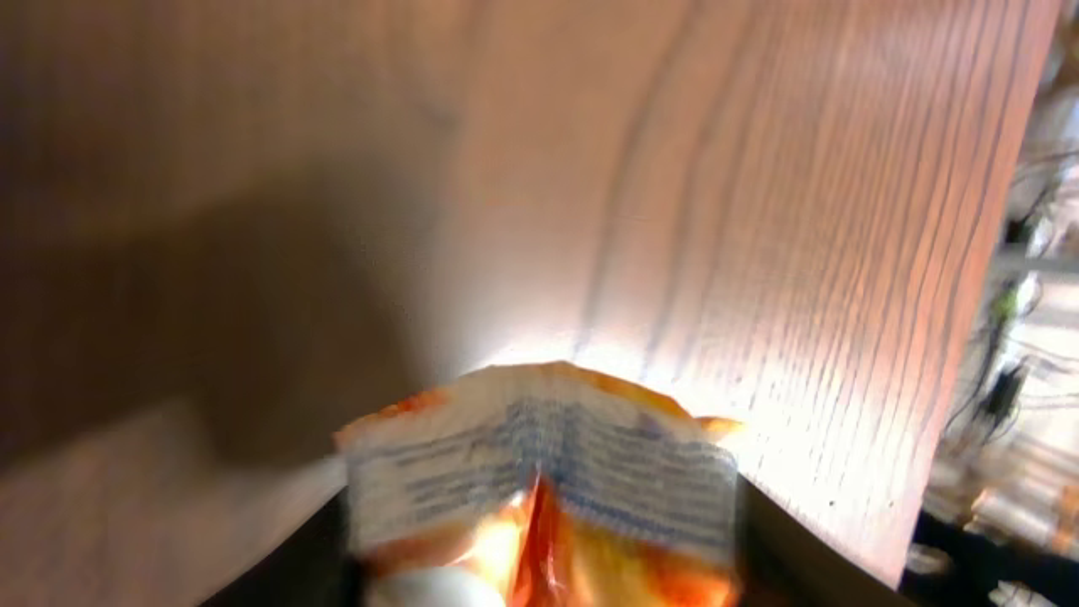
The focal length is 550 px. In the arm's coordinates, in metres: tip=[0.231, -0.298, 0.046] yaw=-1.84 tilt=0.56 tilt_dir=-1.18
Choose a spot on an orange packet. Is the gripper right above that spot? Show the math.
Orange packet: pixel (548, 481)
Going straight down, the gripper lands at: (533, 502)
Error right in the image ≈ -0.008 m (as if seen from straight overhead; perspective puts the point's pixel right of the landing spot)
Error up in the image ≈ 0.014 m
Image right, in the arm's axes = (cos(yaw), sin(yaw)) = (cos(-1.84), sin(-1.84)) = (-0.266, -0.964)
Image up, in the arm's axes = (-sin(yaw), cos(yaw)) = (0.964, -0.266)
Move = error right × image right + error up × image up = -0.008 × (-0.266, -0.964) + 0.014 × (0.964, -0.266) = (0.016, 0.004) m
New position = tip + move = (0.231, -0.298) + (0.016, 0.004) = (0.247, -0.294) m
Length of the move = √(0.016² + 0.004²) = 0.016 m
Lined up (within 0.02 m)? 0.016 < 0.02, so yes
